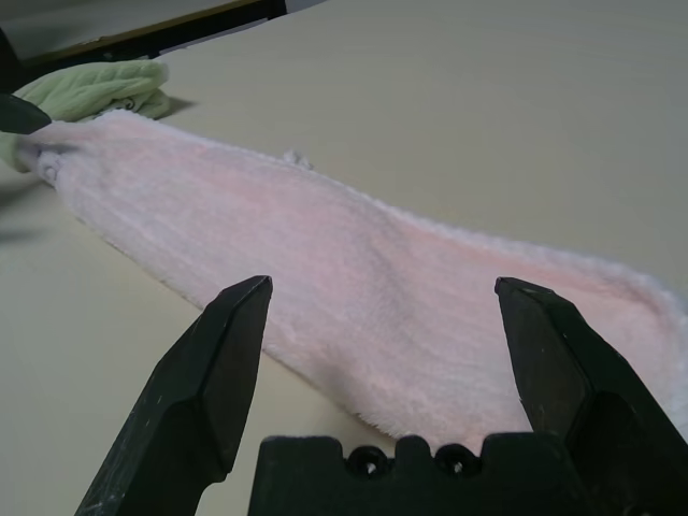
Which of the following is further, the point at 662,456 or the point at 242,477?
the point at 242,477

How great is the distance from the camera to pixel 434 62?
1.615ft

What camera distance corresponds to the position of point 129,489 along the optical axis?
6.4 cm

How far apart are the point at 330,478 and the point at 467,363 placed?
0.119m

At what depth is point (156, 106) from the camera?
18.28 inches

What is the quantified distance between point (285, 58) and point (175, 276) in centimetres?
47.2

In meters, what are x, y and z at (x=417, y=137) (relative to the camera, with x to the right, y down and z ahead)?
(0.065, -0.097, 0.342)

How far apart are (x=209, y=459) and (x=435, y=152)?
27.9 cm

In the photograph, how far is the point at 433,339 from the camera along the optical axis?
0.180 m

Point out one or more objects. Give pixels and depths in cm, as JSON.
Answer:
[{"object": "towel", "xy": [355, 280], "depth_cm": 19.9}]

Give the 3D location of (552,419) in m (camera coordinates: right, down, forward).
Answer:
(0.046, 0.035, 0.090)

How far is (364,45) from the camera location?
599 millimetres

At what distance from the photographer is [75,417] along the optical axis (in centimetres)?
16.9

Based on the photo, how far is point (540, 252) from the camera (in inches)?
8.41

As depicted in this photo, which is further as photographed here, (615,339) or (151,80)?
(151,80)

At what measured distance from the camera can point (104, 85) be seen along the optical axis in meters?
0.427

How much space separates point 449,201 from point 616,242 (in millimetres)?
91

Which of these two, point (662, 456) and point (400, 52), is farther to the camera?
point (400, 52)
